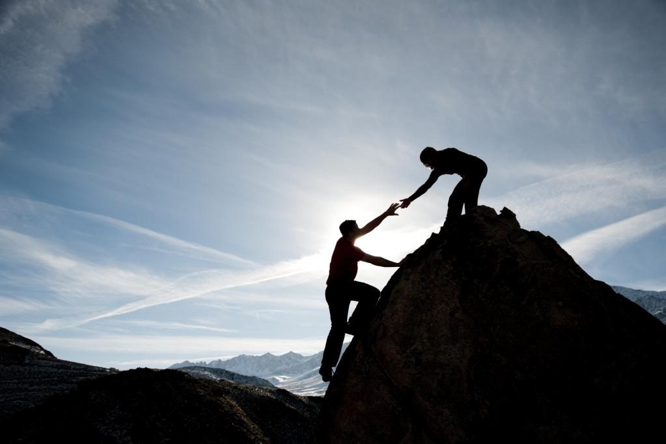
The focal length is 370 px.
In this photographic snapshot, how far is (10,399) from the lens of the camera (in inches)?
985

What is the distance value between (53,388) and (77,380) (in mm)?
2816

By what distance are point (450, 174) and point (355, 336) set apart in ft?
16.2

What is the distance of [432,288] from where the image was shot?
7.54m

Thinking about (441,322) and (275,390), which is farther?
(275,390)

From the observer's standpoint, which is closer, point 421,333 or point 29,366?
point 421,333

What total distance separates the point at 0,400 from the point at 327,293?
93.0 ft

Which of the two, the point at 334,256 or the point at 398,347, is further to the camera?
the point at 334,256

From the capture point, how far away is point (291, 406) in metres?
37.9

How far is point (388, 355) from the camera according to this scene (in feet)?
23.9

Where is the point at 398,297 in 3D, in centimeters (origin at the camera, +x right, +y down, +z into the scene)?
(137, 157, 781)

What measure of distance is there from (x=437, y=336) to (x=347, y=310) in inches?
103

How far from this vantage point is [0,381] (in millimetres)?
28984

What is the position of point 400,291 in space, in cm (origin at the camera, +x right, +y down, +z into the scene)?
(141, 147, 789)

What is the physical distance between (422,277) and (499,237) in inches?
69.1

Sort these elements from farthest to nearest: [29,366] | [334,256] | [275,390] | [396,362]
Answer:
[275,390], [29,366], [334,256], [396,362]

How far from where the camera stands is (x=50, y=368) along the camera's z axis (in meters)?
36.1

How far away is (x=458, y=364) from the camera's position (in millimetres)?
6688

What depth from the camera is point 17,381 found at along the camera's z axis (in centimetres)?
2984

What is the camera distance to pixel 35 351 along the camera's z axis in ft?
151

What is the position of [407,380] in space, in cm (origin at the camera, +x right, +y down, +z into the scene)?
(138, 291, 688)

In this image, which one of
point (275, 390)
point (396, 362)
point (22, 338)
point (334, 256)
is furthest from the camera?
point (22, 338)

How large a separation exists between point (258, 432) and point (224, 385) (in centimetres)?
1209
